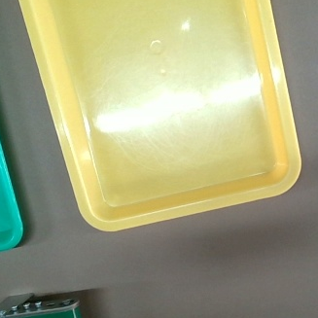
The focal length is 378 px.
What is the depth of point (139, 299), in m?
0.492
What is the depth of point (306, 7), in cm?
42.4
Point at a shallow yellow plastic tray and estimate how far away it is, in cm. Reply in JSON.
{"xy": [163, 100], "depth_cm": 44.6}
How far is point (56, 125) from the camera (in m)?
0.429
